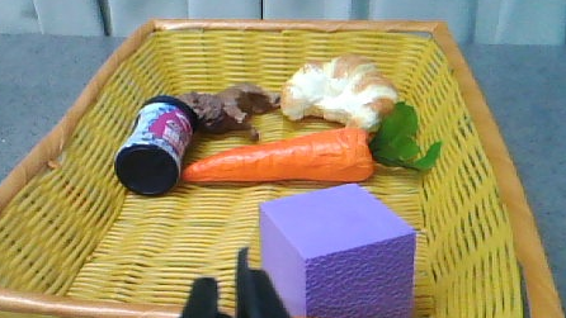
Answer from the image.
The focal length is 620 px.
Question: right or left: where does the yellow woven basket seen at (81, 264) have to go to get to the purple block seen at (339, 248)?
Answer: right

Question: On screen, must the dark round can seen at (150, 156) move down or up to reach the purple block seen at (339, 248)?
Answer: down

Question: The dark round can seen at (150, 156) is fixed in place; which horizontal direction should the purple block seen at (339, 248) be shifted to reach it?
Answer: left

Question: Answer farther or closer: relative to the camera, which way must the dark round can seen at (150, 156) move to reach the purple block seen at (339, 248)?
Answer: closer

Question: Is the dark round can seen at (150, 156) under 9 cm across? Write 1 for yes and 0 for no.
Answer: 1

